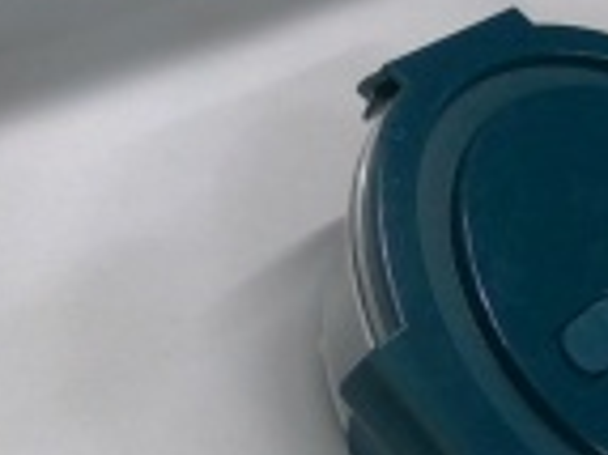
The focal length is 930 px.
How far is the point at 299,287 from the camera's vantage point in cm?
26.0

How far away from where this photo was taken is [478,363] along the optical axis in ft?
0.580

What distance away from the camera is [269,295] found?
0.254 metres

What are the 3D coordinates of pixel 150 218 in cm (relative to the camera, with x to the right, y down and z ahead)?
(-4.2, -0.2, 25.3)

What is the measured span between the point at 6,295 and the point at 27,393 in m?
0.026

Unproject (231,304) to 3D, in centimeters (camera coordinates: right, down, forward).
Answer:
(-2.0, 2.1, 24.8)

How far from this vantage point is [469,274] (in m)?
0.188

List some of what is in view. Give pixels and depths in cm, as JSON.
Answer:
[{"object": "blue lid", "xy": [605, 299], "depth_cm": 19.8}]

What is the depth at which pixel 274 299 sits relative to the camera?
0.254 m

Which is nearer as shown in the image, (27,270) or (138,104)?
(27,270)

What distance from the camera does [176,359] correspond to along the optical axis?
0.233 m

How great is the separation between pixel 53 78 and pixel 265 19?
7.9 centimetres

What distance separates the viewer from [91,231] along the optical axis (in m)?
0.244

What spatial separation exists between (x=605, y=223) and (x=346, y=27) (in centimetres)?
14.1

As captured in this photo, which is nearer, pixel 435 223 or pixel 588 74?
pixel 435 223

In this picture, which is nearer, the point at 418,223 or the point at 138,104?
the point at 418,223

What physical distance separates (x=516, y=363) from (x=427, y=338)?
0.019 metres

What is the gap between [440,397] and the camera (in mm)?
171
